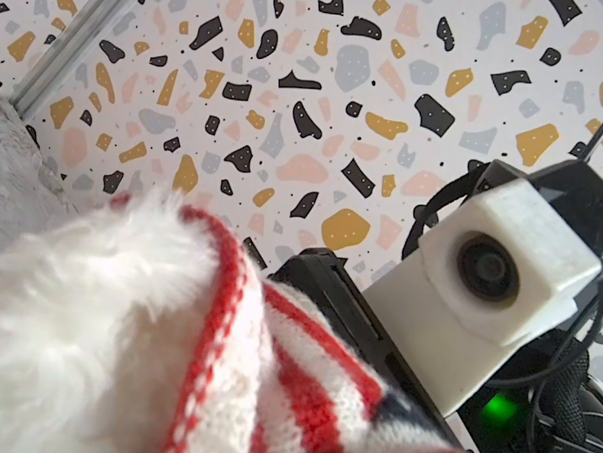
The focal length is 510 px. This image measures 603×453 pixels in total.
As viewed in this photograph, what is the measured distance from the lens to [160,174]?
2.632 feet

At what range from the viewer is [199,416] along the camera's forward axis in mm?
86

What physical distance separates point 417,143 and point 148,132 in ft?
1.321

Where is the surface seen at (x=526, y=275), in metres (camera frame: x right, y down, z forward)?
(0.056, 0.013, 0.151)

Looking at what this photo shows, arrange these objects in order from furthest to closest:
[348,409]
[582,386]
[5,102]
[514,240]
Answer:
[5,102], [582,386], [514,240], [348,409]

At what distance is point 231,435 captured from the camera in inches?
3.50

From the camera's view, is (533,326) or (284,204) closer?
(533,326)

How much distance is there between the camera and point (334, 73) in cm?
78.8

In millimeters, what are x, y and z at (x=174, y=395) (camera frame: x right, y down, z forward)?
(-24, 29, 91)

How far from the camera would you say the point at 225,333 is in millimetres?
92

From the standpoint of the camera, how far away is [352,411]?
10.3 centimetres

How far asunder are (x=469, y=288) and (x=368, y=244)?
2.019 ft

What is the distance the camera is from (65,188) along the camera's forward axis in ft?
2.437

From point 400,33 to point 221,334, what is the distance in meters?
0.756

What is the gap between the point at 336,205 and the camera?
2.572 ft

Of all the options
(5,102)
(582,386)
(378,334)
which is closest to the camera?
(378,334)

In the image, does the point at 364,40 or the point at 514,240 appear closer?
the point at 514,240

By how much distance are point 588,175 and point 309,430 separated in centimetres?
11.6

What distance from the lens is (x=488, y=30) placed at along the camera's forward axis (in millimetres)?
779

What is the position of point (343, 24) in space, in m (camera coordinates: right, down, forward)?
(0.050, -0.269, 0.789)

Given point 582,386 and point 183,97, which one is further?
point 183,97

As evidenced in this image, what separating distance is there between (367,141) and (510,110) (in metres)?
0.184

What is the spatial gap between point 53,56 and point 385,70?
1.697ft
